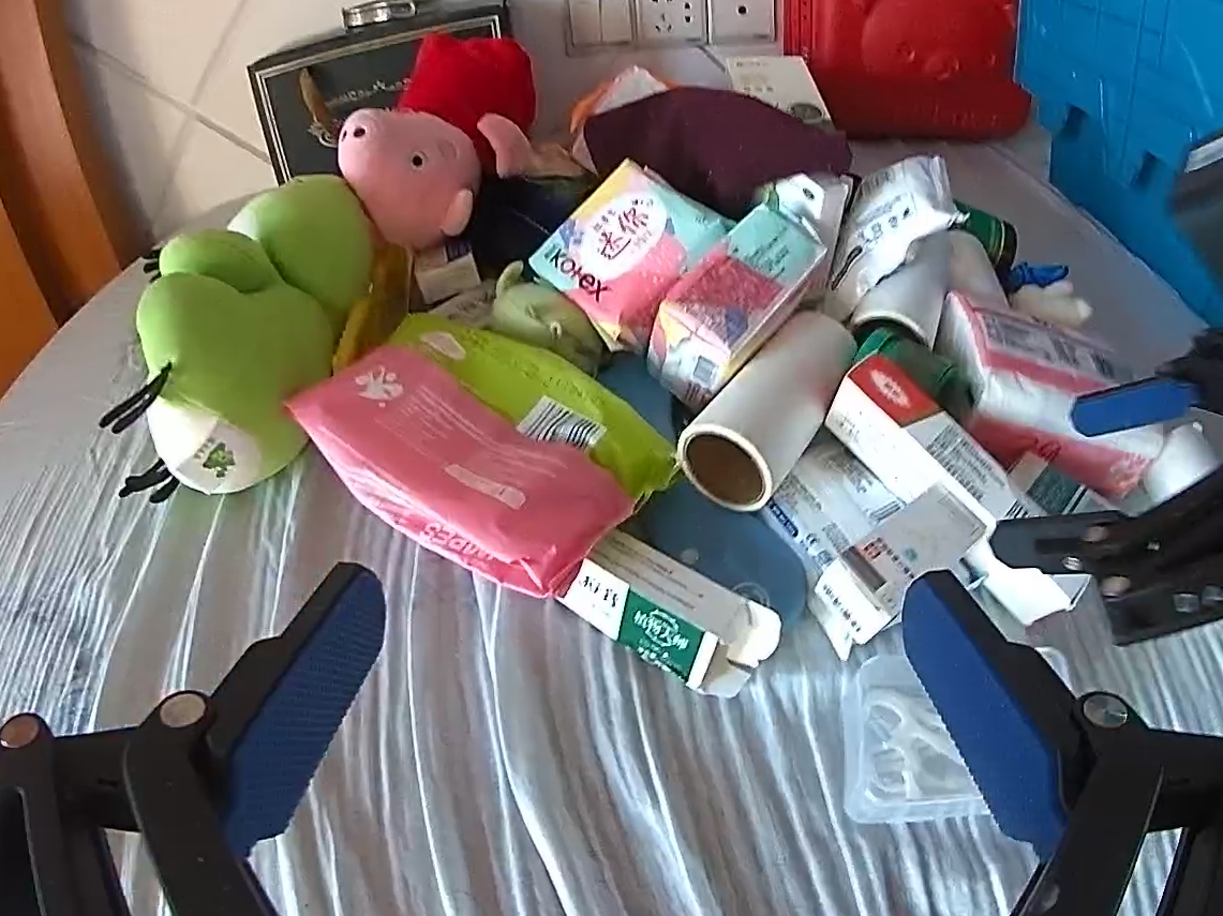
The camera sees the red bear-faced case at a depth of 22.5 inches.
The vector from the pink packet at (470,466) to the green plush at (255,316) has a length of 5.5 inches.
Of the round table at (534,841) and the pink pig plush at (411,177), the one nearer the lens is the round table.
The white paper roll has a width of 1.8 inches.
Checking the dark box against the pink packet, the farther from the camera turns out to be the dark box.
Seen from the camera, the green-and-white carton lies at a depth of 9.3 inches.
